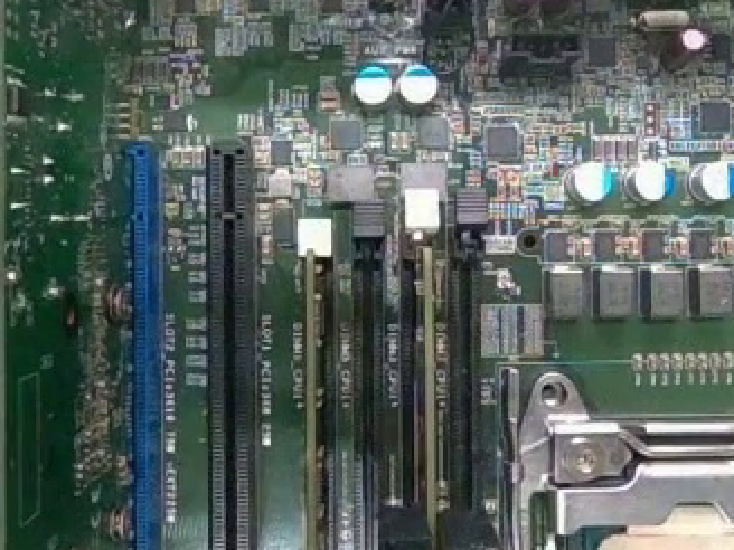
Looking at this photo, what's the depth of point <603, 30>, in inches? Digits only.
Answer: 7.4
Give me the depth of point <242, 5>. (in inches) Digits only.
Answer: 7.4
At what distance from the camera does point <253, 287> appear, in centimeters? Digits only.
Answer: 18.8
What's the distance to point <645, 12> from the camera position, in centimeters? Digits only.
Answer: 18.5
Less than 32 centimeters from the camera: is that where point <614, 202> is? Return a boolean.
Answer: True
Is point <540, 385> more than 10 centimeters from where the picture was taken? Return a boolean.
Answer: True
